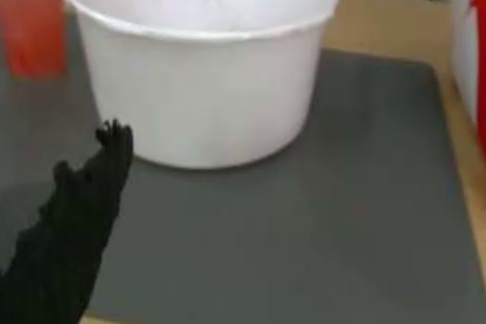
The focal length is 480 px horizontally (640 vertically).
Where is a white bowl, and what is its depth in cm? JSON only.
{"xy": [201, 40], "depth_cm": 32.2}
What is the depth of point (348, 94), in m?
0.52
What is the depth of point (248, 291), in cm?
30.0
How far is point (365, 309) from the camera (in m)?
0.30
